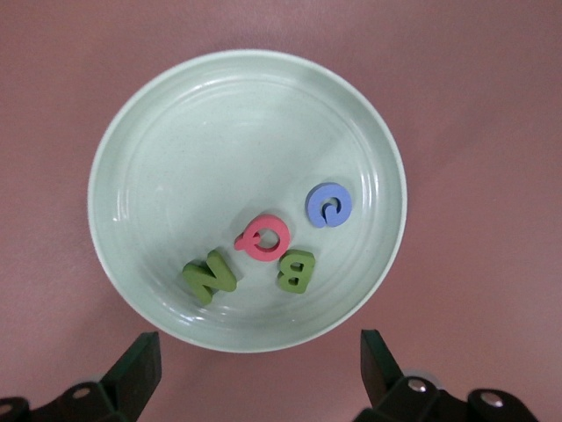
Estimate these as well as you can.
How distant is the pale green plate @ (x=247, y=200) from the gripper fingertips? 9.7 centimetres
